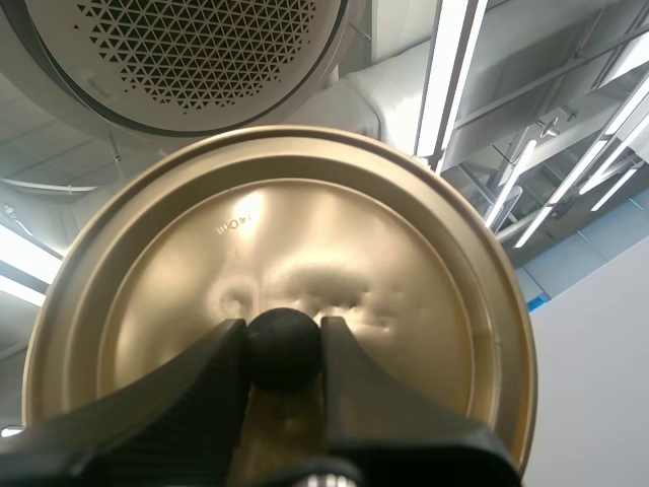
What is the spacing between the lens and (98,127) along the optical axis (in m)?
1.12

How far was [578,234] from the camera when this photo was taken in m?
5.04

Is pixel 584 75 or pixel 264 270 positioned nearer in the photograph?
pixel 264 270

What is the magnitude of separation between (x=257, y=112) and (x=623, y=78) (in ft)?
10.57

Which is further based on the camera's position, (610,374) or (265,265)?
(610,374)

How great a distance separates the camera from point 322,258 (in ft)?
0.48

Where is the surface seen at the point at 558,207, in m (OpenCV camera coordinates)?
(2.702, -0.417, 4.673)

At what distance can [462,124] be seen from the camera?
7.102 feet

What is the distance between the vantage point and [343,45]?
1321 mm

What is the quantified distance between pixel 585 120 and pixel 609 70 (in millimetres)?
553

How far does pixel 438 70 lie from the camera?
1652mm

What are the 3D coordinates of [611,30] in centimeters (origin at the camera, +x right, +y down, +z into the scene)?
(162.4, -122.7, 226.6)

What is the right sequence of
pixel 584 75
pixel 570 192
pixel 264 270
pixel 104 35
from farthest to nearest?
pixel 570 192 → pixel 584 75 → pixel 104 35 → pixel 264 270

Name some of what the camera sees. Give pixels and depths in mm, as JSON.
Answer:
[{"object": "lid", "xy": [305, 233], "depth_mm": 148}]

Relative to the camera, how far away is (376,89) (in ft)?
7.02

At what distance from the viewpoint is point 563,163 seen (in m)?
4.07

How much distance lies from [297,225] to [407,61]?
2337 mm

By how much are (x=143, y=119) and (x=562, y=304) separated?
3.780ft
